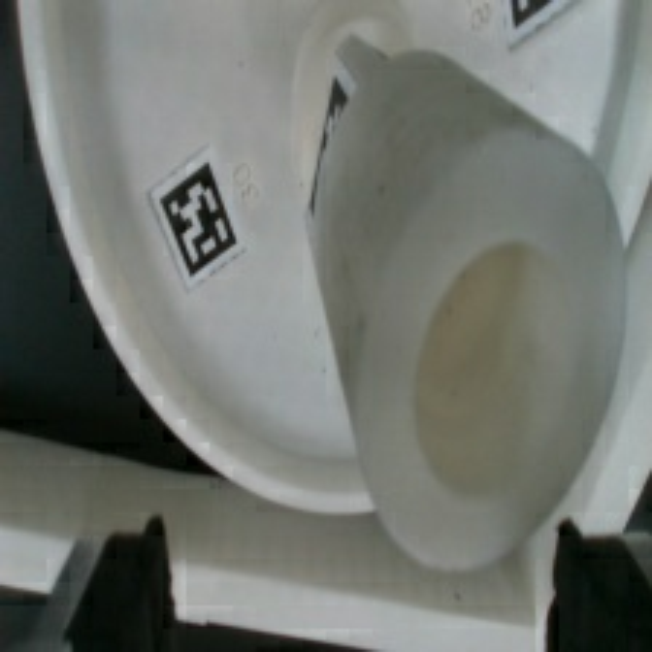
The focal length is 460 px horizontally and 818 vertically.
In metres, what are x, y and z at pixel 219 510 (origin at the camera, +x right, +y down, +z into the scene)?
(-0.048, 0.046, 0.200)

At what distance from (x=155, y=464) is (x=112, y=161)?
8.4cm

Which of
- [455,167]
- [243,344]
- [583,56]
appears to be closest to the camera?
[455,167]

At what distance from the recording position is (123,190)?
16.7cm

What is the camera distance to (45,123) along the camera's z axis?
0.153 metres

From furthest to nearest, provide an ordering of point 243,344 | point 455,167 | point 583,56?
point 243,344 → point 583,56 → point 455,167

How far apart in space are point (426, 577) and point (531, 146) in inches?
6.60

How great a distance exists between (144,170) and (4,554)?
0.104m

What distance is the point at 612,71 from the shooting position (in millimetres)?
161

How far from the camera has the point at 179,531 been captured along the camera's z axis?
192mm

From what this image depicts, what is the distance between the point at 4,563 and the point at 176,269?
9.6 cm

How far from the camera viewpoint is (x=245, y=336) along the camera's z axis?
191 mm

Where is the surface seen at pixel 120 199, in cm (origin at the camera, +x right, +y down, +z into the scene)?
(-7.7, -2.5, 16.8)

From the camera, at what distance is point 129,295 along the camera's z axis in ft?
0.584

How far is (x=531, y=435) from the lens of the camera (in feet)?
0.272

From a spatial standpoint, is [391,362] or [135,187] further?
[135,187]

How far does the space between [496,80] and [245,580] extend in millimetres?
147

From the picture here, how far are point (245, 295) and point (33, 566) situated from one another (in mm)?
104

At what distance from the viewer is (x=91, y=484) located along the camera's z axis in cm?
19.2

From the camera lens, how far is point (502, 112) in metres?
0.071

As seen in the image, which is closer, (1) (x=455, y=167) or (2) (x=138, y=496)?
(1) (x=455, y=167)

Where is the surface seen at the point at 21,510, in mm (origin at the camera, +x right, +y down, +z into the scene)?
(-121, 42, 180)
